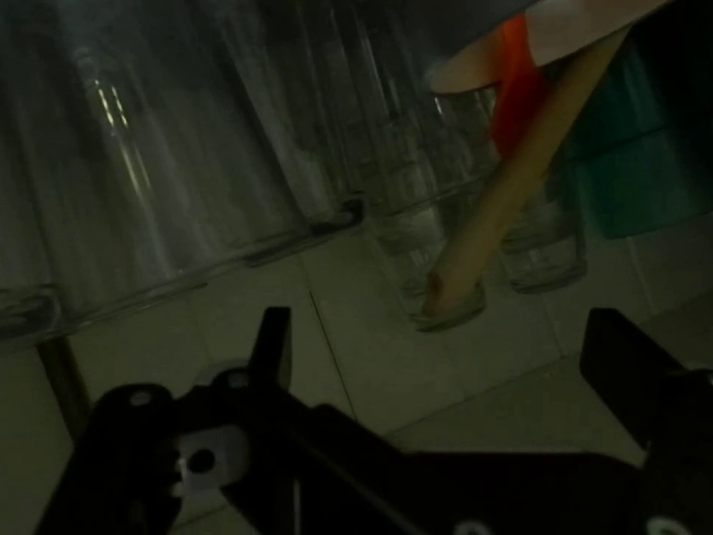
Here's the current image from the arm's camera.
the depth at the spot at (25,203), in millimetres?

177mm

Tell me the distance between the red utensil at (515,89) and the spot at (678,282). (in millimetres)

291mm

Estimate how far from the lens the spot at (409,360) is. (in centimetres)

39.1cm

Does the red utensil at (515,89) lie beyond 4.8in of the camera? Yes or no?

yes

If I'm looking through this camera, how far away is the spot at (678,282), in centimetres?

43.1cm

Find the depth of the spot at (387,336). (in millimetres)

388mm

